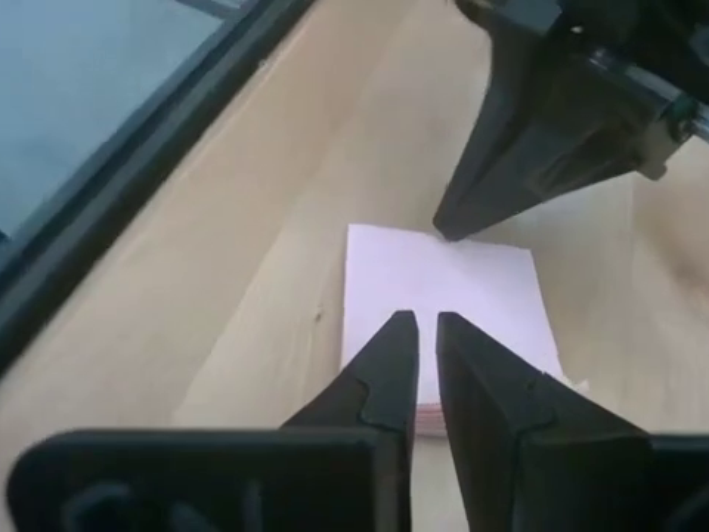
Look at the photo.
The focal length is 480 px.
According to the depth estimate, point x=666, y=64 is 139 millimeters from the camera.
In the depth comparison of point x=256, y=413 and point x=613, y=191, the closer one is point x=256, y=413.
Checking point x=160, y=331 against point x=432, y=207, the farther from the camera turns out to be point x=432, y=207.
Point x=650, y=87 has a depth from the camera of 139 millimeters.
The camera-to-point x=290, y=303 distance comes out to 142 millimeters.
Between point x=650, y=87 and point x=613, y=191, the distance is 61 millimeters.
